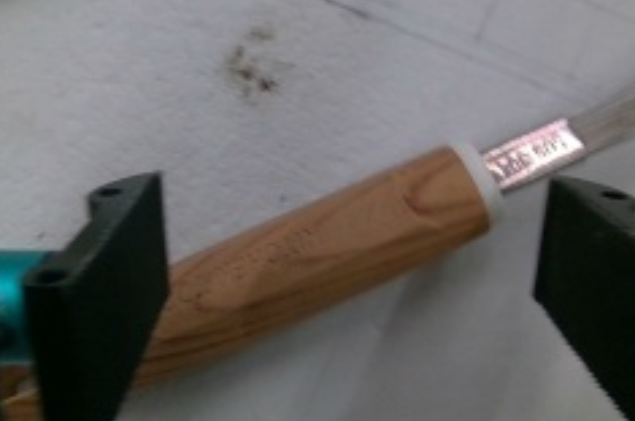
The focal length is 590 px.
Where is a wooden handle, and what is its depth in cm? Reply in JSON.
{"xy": [320, 255], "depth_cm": 12.1}
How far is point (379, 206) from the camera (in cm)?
12.3
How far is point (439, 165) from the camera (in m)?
0.126
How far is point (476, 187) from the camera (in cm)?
12.3
